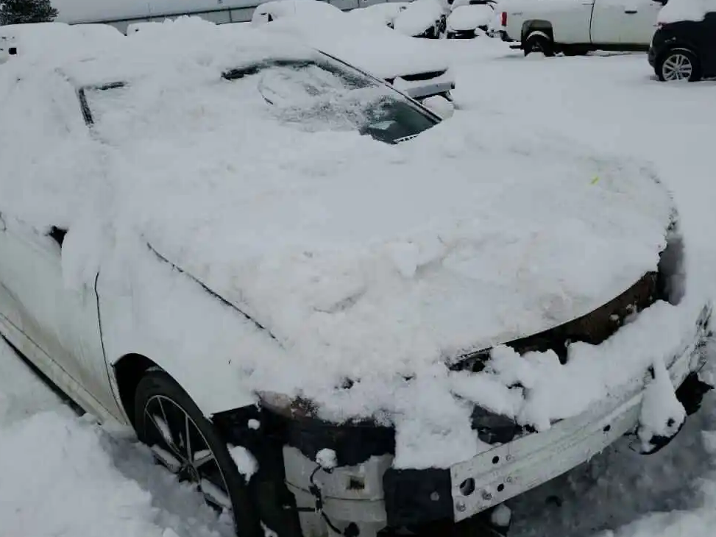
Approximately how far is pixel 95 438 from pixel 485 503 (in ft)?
5.35

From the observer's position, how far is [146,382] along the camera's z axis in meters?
2.30

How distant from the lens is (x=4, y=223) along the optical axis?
3.15 meters

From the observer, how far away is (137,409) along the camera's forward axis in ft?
7.96

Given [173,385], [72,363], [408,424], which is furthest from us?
[72,363]

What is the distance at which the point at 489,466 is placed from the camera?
183 centimetres

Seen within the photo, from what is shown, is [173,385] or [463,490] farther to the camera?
[173,385]

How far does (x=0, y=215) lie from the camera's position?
3180 mm

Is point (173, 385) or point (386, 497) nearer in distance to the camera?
point (386, 497)

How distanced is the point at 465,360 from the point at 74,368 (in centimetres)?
178

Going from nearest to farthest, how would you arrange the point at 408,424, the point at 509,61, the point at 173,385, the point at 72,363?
the point at 408,424, the point at 173,385, the point at 72,363, the point at 509,61

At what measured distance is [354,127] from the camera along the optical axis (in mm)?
3357

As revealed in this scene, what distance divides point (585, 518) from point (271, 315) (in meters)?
1.36

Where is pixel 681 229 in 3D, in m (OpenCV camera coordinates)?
(1.28, -0.16, 2.68)

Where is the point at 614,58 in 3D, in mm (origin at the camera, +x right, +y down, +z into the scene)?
(5062, -4141, 13350)

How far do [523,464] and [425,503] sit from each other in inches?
12.0

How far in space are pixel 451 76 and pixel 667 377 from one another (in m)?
7.41

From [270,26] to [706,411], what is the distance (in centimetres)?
969

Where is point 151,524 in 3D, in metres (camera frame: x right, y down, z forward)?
(-0.69, 0.86, 2.26)

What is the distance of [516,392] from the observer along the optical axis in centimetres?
187

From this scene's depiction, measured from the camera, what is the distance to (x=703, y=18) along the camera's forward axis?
942 cm

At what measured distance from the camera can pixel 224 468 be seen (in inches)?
79.7
